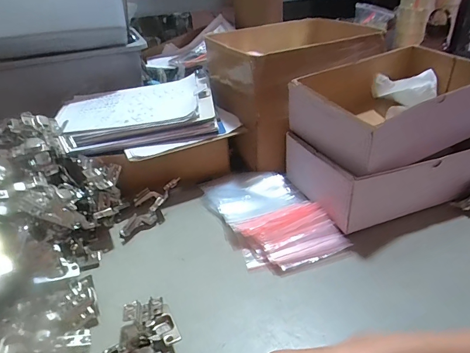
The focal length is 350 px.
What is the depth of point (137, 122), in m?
0.690
